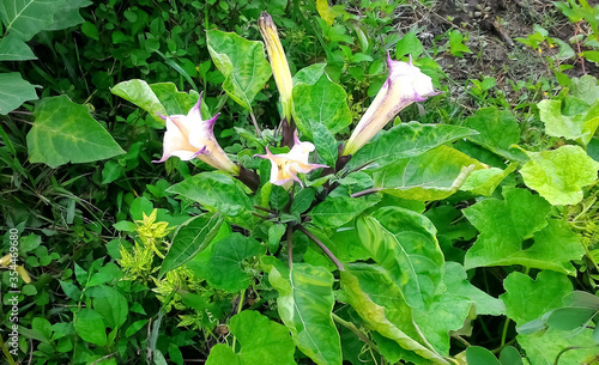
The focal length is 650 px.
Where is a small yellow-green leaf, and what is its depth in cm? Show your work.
Pixel: (239, 65)
Edges: (217, 30), (255, 96)
Size in pixels = √((255 − 217)² + (96 − 30)²) = 76 px
Physical size ≈ 9.9 cm
Depth = focal length × physical size / size in pixels = 650 × 9.9 / 76 = 84.7 cm
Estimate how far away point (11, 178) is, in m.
1.03
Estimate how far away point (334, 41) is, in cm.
123.5
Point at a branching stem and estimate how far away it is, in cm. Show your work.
Pixel: (322, 248)
Edges: (300, 225), (344, 269)
Size in pixels = √((344 − 300)² + (269 − 225)²) = 62 px
Physical size ≈ 7.5 cm
Depth = focal length × physical size / size in pixels = 650 × 7.5 / 62 = 78.6 cm
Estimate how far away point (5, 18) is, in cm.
98.3
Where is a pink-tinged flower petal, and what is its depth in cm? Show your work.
Pixel: (391, 101)
Edges: (342, 154), (419, 70)
Size in pixels = √((419 − 342)² + (154 − 70)²) = 114 px
Physical size ≈ 13.1 cm
Depth = focal length × physical size / size in pixels = 650 × 13.1 / 114 = 74.7 cm
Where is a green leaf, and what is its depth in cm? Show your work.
Pixel: (406, 143)
Edges: (351, 158), (475, 131)
Size in pixels = √((475 − 351)² + (158 − 131)²) = 127 px
Physical size ≈ 15.3 cm
Depth = focal length × physical size / size in pixels = 650 × 15.3 / 127 = 78.3 cm
